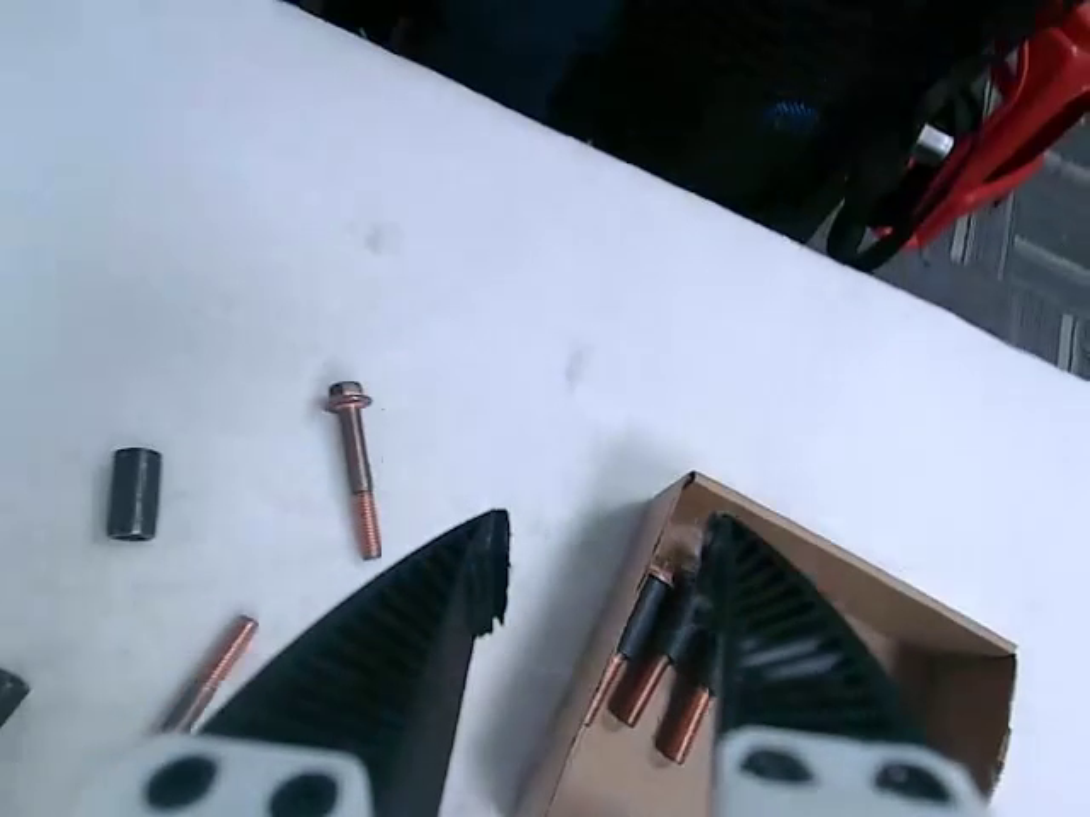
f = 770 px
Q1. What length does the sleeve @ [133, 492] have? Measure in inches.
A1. About 1.4 in.

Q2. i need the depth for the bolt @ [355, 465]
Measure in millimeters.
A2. Roughly 314 mm.

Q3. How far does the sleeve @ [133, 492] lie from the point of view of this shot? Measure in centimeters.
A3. Approximately 28.8 cm.

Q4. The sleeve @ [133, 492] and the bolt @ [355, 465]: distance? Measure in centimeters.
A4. ~8.0 cm

